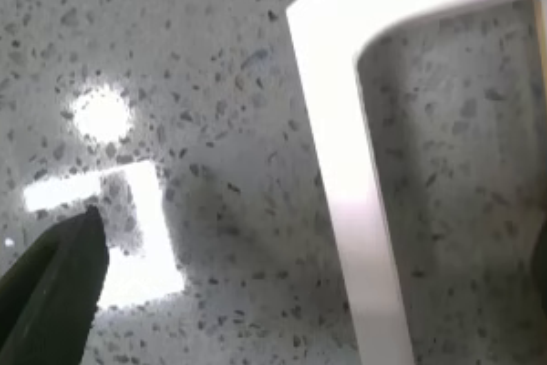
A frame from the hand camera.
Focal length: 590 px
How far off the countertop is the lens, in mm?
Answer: 160 mm.
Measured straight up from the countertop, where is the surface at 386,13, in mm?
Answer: 36 mm.
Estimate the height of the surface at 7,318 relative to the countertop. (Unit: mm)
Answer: 73 mm.
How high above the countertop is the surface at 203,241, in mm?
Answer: 0 mm.
